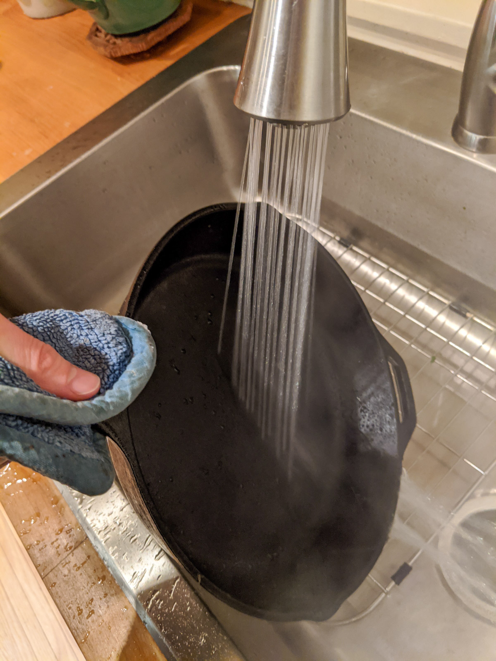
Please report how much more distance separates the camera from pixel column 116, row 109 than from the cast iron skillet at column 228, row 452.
67 mm

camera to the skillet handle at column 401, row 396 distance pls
382 mm

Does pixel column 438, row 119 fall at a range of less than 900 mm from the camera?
yep

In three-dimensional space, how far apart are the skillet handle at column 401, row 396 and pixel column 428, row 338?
79 mm

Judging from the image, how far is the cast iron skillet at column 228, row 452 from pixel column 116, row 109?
294 mm

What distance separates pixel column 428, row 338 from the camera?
437 mm

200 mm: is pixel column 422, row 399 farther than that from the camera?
yep

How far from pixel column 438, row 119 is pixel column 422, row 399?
212 mm

